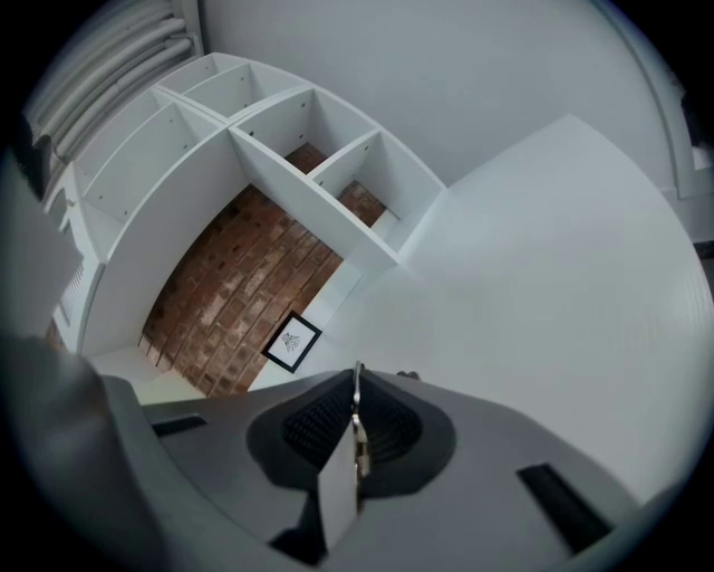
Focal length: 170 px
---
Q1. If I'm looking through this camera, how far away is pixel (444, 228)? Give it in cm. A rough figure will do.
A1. 28 cm.

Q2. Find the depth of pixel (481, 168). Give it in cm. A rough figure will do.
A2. 31 cm.

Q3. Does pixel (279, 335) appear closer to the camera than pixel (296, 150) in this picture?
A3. Yes.

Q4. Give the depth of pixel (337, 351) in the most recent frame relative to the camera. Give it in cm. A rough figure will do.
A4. 32 cm.

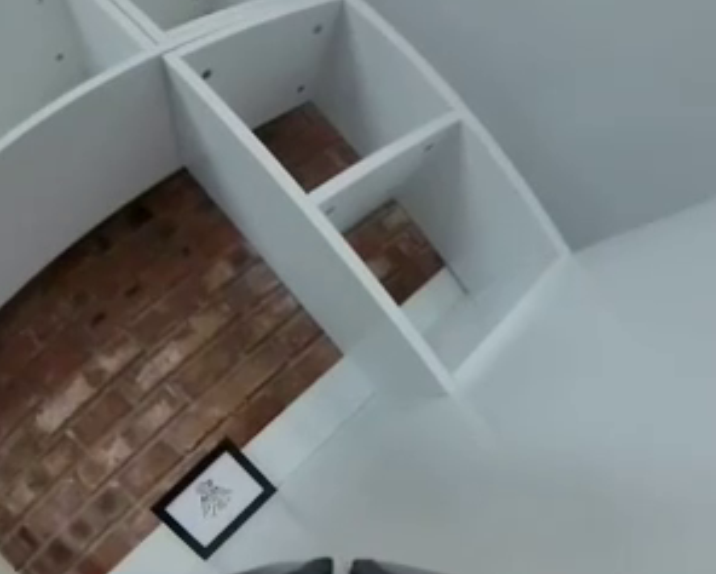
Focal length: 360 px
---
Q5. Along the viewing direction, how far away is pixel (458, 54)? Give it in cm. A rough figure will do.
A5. 53 cm.

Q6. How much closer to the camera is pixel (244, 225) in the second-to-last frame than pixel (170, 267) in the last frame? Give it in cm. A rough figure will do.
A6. 10 cm.

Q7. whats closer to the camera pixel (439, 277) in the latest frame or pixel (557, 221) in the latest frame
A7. Pixel (557, 221) in the latest frame.

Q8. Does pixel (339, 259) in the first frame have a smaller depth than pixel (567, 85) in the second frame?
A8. No.

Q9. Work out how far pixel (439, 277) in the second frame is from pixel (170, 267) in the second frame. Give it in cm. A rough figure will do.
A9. 49 cm.

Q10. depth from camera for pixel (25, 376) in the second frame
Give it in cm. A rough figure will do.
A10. 47 cm.

